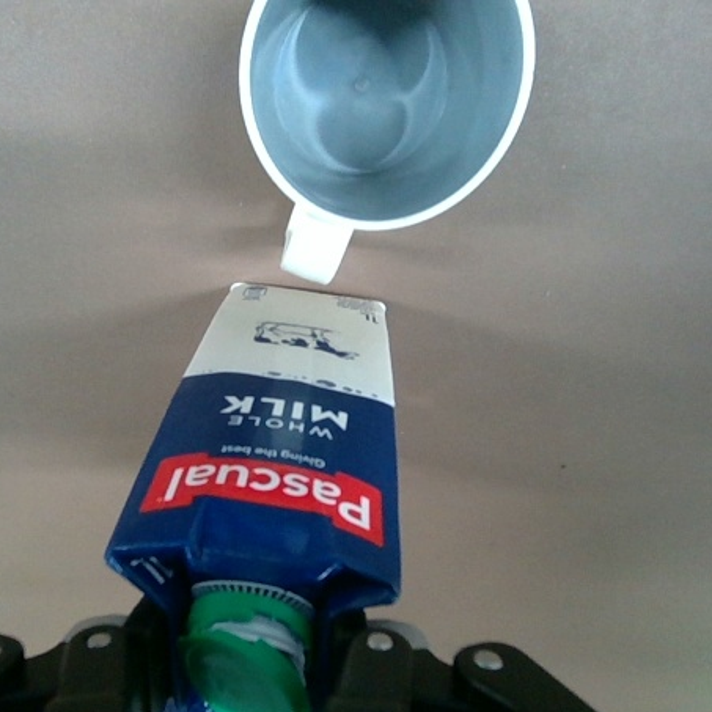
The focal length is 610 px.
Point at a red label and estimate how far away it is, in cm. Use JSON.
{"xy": [344, 499], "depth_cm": 13.8}
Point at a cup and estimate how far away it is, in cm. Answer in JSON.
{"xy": [382, 106], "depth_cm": 24.8}
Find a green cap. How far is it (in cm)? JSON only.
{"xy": [247, 679], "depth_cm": 11.8}
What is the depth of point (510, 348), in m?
0.30
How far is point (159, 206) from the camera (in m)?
0.28
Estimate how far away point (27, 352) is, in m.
0.31
